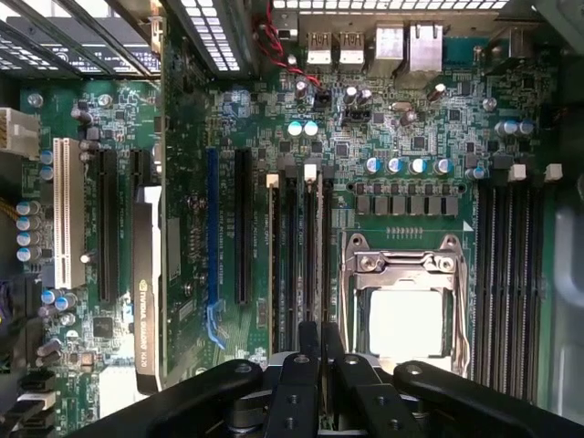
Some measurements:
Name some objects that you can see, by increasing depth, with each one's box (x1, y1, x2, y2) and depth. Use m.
1. red wire: [254, 0, 320, 88], 0.184 m
2. green motherboard: [21, 26, 556, 435], 0.204 m

